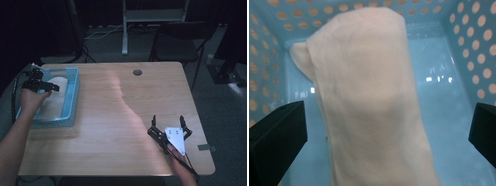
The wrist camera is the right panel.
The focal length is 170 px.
| 3D distance between the cream cloth seen at (369, 89) and the point at (481, 162) | 13.5 centimeters |
| front-most of the light blue perforated basket seen at (477, 46), the cream cloth seen at (369, 89) | the cream cloth |
| the point at (385, 101) depth from viewpoint | 13.2 centimeters |
| direct distance the point at (321, 98)–the light blue perforated basket seen at (477, 46) | 15.8 centimeters |
| nearest to cam (the point at (471, 24)|the point at (344, 124)) | the point at (344, 124) |
| range to the point at (487, 154) | 8.0 centimeters |
| distance camera to the point at (481, 162) | 16.6 centimeters |
